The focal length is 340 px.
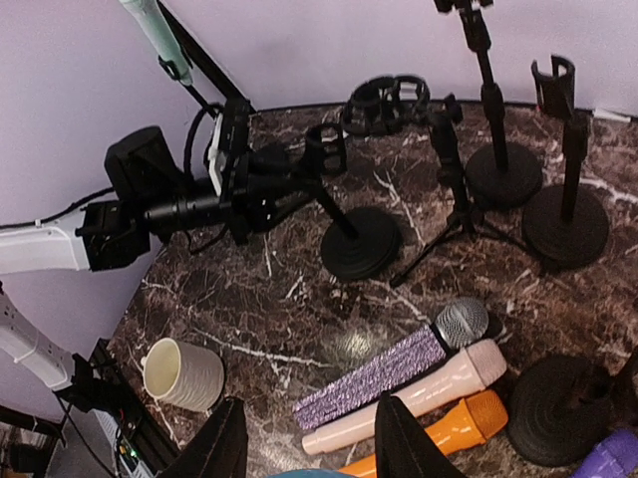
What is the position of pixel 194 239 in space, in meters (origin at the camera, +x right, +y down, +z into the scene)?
(-0.242, -0.001, 0.695)

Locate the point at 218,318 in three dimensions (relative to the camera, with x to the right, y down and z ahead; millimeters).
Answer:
(-150, 129, 542)

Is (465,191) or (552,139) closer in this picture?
(465,191)

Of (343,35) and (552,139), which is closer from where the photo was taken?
(552,139)

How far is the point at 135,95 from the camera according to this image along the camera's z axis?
676 mm

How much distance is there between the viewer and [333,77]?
25.57 inches

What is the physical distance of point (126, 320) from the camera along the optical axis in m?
0.69

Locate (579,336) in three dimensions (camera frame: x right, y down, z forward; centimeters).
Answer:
(27.9, 10.0, 26.7)

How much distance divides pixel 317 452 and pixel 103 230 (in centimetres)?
33.9

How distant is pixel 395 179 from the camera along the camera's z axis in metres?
0.50

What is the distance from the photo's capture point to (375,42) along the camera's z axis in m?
0.52

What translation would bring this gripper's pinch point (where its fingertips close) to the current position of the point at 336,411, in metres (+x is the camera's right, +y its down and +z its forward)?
(0.028, 0.134, 0.243)

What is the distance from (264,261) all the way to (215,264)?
118mm

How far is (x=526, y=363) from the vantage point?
0.29m

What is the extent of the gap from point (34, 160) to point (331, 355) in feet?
2.24

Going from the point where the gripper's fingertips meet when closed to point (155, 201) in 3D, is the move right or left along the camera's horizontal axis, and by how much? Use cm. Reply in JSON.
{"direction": "left", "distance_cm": 17.3}

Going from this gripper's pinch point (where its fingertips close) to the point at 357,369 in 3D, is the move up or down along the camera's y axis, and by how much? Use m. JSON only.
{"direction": "down", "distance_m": 0.089}

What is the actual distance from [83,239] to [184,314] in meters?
0.31

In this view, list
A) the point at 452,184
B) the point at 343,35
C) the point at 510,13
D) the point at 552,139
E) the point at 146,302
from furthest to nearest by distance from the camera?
the point at 146,302, the point at 343,35, the point at 552,139, the point at 510,13, the point at 452,184

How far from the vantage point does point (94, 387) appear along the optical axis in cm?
49.8

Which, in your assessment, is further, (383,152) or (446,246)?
(383,152)

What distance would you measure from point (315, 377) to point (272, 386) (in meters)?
0.07

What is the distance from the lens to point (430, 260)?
40.8cm

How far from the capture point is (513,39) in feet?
1.23

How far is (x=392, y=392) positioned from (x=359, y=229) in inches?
8.91

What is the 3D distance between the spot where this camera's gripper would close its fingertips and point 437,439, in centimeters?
24.8

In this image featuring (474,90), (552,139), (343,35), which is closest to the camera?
(552,139)
